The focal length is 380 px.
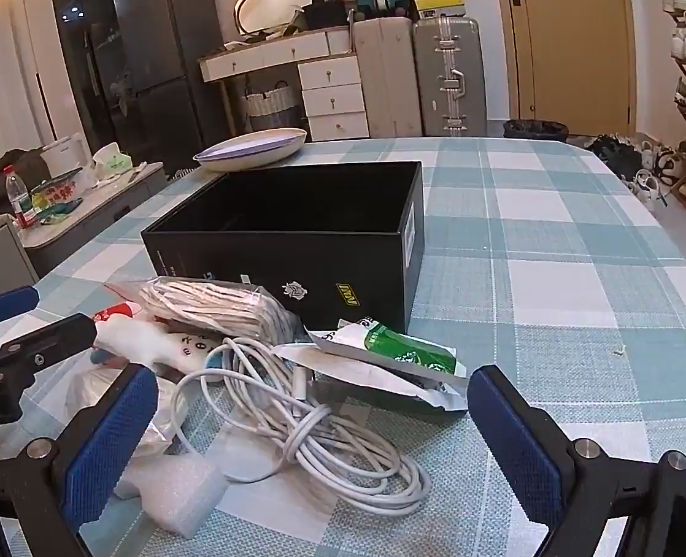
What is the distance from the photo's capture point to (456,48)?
1557mm

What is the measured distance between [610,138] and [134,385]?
7.395 ft

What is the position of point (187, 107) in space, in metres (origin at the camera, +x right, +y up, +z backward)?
(-0.987, 1.103, -2.095)

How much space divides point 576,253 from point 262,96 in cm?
209.1

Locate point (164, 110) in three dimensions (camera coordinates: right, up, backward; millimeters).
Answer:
(-1185, 1132, -2146)

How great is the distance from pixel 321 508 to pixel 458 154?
49.9cm

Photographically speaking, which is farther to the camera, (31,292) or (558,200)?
(558,200)

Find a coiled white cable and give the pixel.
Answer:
[314, 422]

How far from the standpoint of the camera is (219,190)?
0.311 m

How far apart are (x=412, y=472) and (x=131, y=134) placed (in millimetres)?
3053

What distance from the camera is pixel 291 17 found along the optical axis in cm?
181.7

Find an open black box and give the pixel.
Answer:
[296, 232]

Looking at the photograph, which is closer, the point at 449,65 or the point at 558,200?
the point at 558,200

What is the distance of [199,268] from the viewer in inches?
9.31

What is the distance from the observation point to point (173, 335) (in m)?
0.204

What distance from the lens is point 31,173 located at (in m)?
1.360

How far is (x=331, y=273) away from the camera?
210 mm

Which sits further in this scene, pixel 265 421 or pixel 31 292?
pixel 31 292

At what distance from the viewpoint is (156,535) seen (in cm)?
12.9
